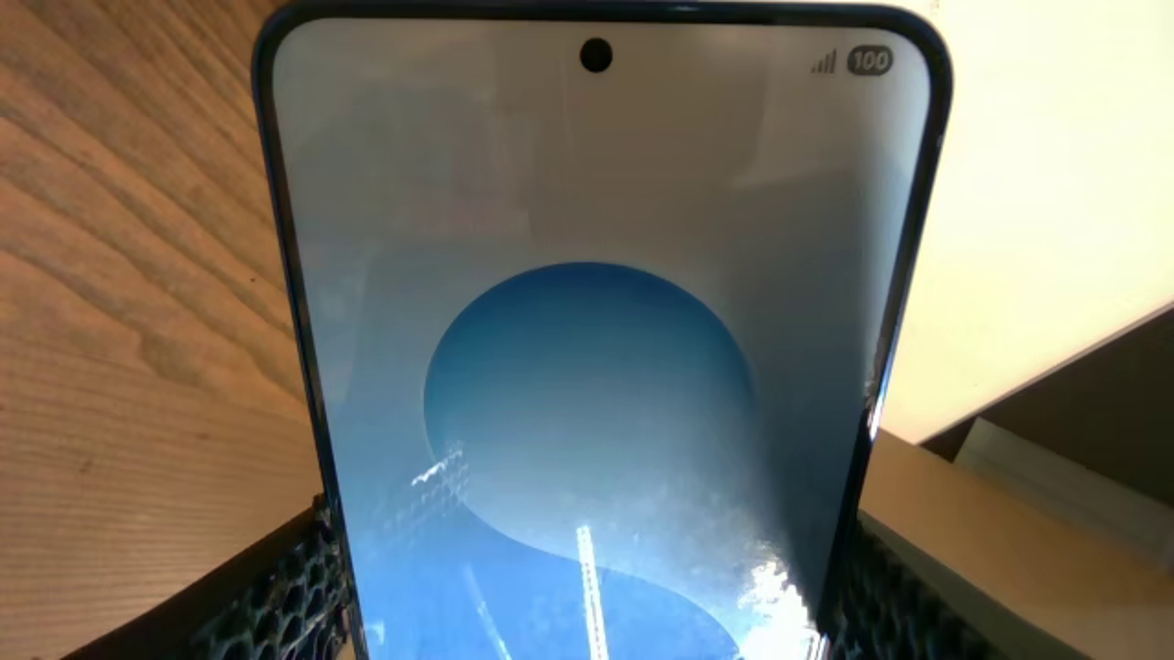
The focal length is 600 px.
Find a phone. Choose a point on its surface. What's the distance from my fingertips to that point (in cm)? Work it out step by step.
Where the fingertips would meet: pixel (585, 541), depth ≈ 9.5 cm
Phone: pixel (600, 189), depth ≈ 6.7 cm
Forward = object depth − fingertip depth = 6.7 − 9.5 = -2.8 cm
Right of the fingertips ≈ 0.2 cm
Down from the fingertips ≈ -5.0 cm
Distance = √(forward² + right² + down²) = √((-2.8)² + 0.2² + (-5.0)²) = 5.7 cm
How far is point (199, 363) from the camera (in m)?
0.212
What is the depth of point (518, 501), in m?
0.084
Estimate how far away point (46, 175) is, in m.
0.149
